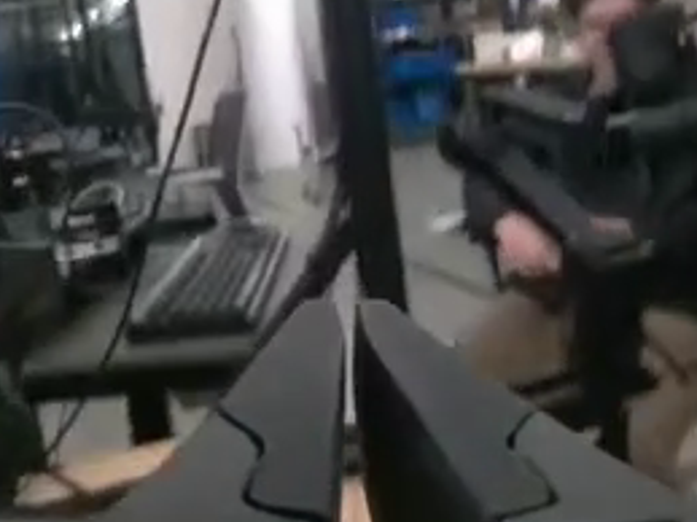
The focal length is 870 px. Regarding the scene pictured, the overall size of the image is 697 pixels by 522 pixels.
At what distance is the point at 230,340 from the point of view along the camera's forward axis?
100.2 centimetres

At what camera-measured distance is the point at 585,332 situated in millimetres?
897

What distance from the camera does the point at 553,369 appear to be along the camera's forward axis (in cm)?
92.8

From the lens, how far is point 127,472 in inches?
30.94

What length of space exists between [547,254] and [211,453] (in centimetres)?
88.0

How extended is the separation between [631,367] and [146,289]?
0.651m

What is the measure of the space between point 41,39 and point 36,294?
4.900 meters

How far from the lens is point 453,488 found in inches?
2.72

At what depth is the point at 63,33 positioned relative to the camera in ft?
16.181

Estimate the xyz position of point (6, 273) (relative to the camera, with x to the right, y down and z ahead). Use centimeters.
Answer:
(-18.7, 0.7, 46.1)

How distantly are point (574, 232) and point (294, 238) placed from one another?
0.599 meters

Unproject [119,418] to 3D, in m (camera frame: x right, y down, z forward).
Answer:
(-0.272, 0.185, 1.026)

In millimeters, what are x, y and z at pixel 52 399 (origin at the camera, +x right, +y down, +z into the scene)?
(-342, 159, 988)

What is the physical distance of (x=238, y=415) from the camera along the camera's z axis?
74 millimetres

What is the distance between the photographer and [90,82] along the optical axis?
501.5 centimetres

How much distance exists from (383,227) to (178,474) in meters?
0.706

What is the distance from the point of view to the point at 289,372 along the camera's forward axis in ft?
0.276
